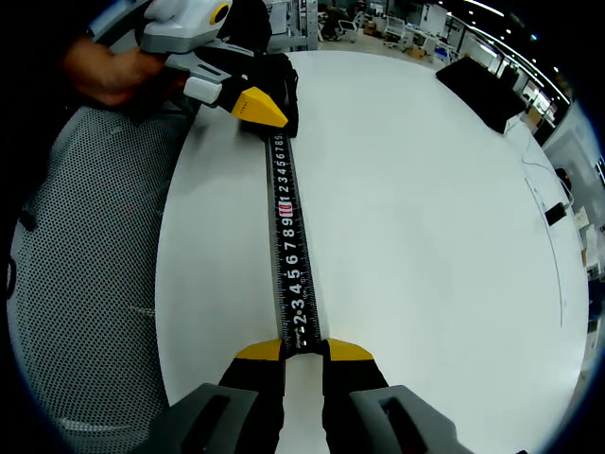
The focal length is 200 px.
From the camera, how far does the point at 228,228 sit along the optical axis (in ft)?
0.522

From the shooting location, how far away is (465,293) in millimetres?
133

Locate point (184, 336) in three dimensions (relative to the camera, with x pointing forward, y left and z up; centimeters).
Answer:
(12.8, 9.7, -7.8)

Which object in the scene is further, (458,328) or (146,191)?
(146,191)

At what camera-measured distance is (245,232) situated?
0.157 metres

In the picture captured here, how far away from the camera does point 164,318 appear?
132 mm

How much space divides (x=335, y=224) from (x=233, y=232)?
0.082 meters

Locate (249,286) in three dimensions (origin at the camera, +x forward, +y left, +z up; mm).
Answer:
(142, 41, -34)

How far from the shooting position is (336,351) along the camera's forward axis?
0.090 m

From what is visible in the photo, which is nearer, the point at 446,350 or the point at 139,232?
the point at 446,350

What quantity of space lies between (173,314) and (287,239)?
0.117 meters

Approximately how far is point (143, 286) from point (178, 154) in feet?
0.575

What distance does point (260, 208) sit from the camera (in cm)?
16.5

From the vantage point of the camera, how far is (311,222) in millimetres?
159

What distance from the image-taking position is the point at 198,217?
164mm

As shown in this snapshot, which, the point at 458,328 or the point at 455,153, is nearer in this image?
the point at 458,328

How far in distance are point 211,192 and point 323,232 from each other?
0.112 metres

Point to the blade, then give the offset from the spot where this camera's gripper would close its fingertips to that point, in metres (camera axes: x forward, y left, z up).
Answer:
(287,236), offset (0.005, 0.015, 0.064)
